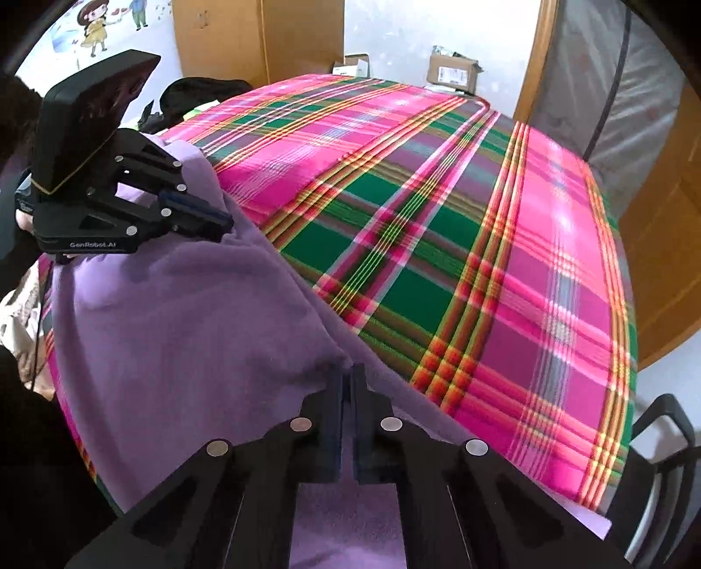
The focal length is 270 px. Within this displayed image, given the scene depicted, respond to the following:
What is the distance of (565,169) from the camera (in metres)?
0.290

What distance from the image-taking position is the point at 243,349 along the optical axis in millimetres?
127

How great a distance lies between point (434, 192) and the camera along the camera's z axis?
21.9cm

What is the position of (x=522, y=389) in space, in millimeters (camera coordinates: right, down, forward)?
(102, 52, 130)

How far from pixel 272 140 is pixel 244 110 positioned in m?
0.194

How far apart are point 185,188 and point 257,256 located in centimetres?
8.4

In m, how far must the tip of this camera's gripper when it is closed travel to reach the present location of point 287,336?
0.037

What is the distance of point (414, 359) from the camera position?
142 millimetres

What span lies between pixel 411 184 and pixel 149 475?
285mm

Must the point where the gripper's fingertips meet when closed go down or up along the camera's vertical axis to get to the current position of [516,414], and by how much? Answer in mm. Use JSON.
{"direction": "down", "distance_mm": 28}

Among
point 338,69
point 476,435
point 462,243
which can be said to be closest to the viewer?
point 476,435

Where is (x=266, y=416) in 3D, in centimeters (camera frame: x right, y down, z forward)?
(-3.8, 5.4, 11.3)

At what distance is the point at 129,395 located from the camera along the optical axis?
10.3 centimetres

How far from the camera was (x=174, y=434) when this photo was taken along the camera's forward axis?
10.2cm

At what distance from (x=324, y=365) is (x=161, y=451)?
9.9 centimetres

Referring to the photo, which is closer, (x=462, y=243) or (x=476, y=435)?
(x=476, y=435)

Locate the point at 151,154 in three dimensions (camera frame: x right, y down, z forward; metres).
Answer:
(-0.151, -0.111, 0.141)

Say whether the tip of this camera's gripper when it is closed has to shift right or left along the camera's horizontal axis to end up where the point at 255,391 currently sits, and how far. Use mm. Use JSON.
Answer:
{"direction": "left", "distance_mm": 46}

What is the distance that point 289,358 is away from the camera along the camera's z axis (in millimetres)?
124

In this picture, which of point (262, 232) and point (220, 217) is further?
point (262, 232)

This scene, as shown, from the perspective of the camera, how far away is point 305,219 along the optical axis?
0.643 ft

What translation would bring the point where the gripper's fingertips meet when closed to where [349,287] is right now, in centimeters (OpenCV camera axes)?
(-0.1, -4.5, 3.6)

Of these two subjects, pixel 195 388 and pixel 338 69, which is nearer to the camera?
pixel 195 388

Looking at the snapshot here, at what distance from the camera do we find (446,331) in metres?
0.151

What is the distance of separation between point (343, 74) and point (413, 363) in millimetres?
1503

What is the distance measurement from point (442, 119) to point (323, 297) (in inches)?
14.18

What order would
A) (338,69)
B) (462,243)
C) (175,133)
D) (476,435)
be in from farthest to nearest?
(338,69) → (175,133) → (462,243) → (476,435)
